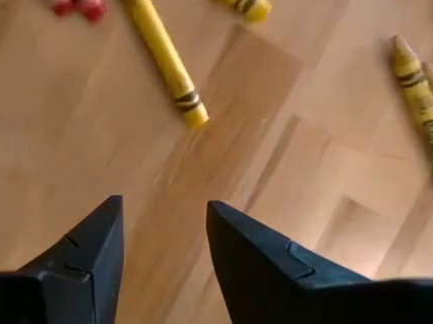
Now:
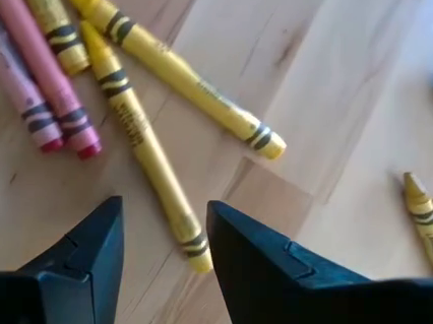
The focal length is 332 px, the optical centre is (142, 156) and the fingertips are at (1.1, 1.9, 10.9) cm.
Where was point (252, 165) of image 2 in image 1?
[241, 31]
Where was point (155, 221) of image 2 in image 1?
[153, 86]
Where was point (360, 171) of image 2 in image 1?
[347, 35]
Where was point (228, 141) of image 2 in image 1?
[217, 9]
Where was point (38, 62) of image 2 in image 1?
out of view
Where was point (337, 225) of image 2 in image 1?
[325, 89]
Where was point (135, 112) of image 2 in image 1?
out of view
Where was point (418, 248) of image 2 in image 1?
[404, 109]
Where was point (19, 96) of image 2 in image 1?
out of view
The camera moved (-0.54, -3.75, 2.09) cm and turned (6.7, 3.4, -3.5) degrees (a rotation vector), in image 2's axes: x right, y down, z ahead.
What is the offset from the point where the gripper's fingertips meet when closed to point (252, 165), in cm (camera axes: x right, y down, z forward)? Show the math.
Match in image 1: (241, 31)
Lens distortion: small
Without the rotation = (241, 31) rotated by (-6.7, -3.4, 3.5) degrees = (223, 81)
Parallax in y = 81 - 165 = -84 px
Pixels from centre = 81 - 156 = -75 px
Depth = (focal length × move down - pixels from centre × move ahead) / parallax = (332 × (-3.75) - (-75) × 2.09) / (-84) = (-1245 - (-156.75)) / (-84) = -1088.25 / (-84) = 13.0 cm
Right of the camera = (x - centre x) × depth / focal length = (252 - 142) × 13.0 / 332 = 4.3 cm
Down from the camera = (y - centre y) × depth / focal length = (165 - 156) × 13.0 / 332 = 0.4 cm
Offset = (right, down, depth) - fingertips = (4.3, 0.4, 13.0) - (1.1, 1.9, 10.9) = (3.2, -1.5, 2.1) cm
Between the fingers? no
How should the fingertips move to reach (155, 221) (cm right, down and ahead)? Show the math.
Match in image 1: (153, 86)
Lens distortion: small
Without the rotation = (153, 86) rotated by (-6.7, -3.4, 3.5) degrees = (136, 126)
Parallax in y = 126 - 221 = -95 px
Pixels from centre = 126 - 156 = -30 px
Depth = (focal length × move down - pixels from centre × move ahead) / parallax = (332 × (-3.75) - (-30) × 2.09) / (-95) = (-1245 - (-62.7)) / (-95) = -1182.3 / (-95) = 12.4 cm
Right of the camera = (x - centre x) × depth / focal length = (155 - 142) × 12.4 / 332 = 0.5 cm
Down from the camera = (y - centre y) × depth / focal length = (221 - 156) × 12.4 / 332 = 2.4 cm
Offset = (right, down, depth) - fingertips = (0.5, 2.4, 12.4) - (1.1, 1.9, 10.9) = (-0.6, 0.5, 1.5) cm
Between the fingers? maybe
